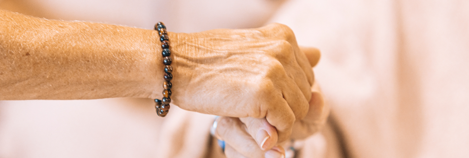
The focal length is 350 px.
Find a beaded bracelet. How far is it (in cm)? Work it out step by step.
Pixel: (168, 71)
Edges: (162, 22), (164, 116)
Apparent size = sqrt((164 - 162)**2 + (116 - 22)**2) = 94 px
Real size ~ 6.5 cm
Depth = focal length * real size / apparent size = 350 * 6.5 / 94 = 24.2 cm
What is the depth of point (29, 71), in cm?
21.0
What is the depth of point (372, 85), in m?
0.351
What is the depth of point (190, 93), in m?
0.250
